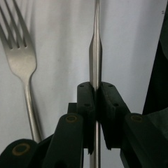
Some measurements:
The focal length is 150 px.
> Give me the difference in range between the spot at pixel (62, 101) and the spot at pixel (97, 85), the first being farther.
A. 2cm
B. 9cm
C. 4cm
C
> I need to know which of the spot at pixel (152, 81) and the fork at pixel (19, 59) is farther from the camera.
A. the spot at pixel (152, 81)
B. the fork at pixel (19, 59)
A
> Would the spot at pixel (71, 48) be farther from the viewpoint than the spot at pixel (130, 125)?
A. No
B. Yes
B
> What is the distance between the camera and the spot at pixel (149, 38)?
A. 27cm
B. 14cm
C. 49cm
B
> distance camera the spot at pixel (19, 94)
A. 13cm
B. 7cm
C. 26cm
A
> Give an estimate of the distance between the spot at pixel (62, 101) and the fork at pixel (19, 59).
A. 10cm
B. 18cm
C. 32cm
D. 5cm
D
